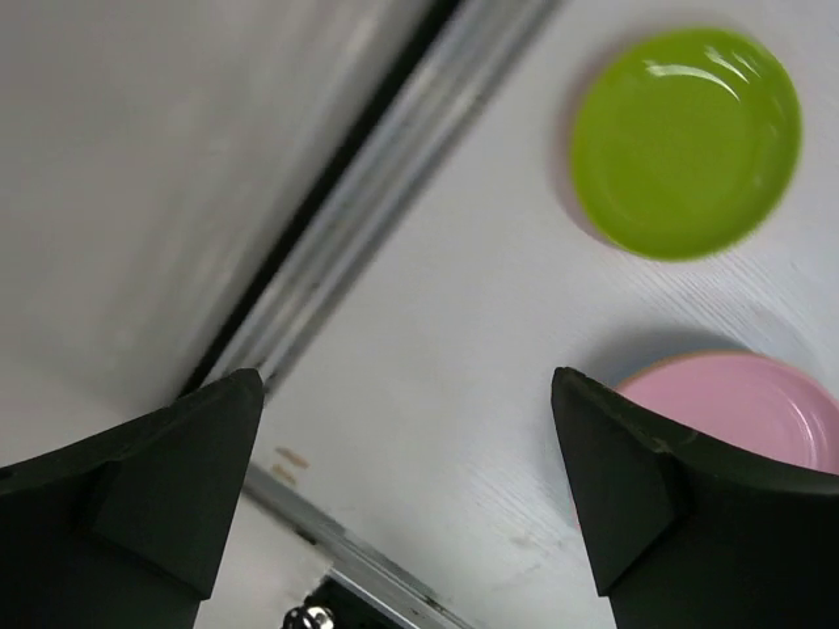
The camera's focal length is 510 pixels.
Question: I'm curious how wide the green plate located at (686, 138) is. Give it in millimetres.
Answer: Just about 153 millimetres.

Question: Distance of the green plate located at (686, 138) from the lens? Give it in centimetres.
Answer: It's about 35.4 centimetres away.

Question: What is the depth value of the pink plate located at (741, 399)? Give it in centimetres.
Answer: About 37.9 centimetres from the camera.

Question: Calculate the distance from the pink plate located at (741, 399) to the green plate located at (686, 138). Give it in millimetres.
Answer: Best guess: 195 millimetres.

